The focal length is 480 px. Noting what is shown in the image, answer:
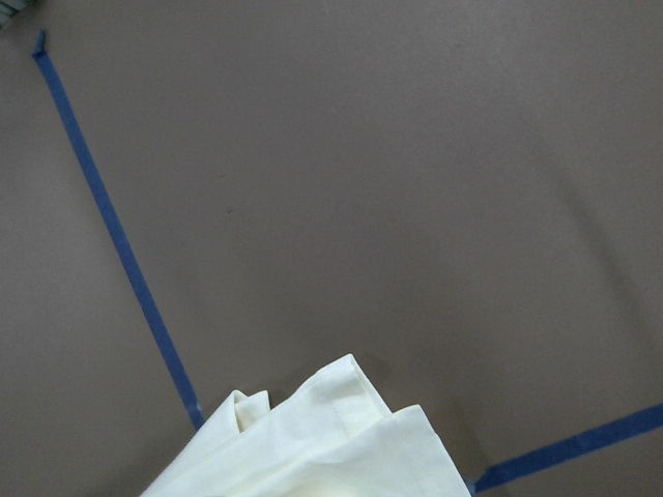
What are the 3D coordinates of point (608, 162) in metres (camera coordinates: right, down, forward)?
(0.131, -0.040, 0.227)

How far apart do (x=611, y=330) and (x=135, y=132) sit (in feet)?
0.94

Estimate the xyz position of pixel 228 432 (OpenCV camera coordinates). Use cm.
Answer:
(-5.8, 10.2, 26.4)

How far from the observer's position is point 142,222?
295 mm

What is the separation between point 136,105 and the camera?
0.974 feet

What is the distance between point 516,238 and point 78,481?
0.31 m

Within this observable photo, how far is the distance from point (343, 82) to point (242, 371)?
0.17m

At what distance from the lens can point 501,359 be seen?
9.44 inches

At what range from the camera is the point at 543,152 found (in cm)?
23.5

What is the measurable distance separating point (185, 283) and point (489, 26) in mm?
219

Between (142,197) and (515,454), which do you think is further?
(142,197)

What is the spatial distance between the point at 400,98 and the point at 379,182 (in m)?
0.04

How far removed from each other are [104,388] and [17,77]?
216 millimetres

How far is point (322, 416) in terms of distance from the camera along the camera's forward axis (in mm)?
257

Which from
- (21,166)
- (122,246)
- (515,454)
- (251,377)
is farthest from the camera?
(21,166)

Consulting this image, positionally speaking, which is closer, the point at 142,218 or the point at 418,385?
the point at 418,385

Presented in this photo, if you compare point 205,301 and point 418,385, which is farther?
point 205,301

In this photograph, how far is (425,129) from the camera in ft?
0.82

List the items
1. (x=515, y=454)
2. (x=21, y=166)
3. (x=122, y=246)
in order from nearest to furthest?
(x=515, y=454), (x=122, y=246), (x=21, y=166)

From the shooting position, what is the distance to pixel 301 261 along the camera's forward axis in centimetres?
26.8

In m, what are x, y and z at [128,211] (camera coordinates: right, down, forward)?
(-0.127, -0.022, 0.298)

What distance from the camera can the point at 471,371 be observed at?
0.24m

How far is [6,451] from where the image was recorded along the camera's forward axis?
1.057 feet
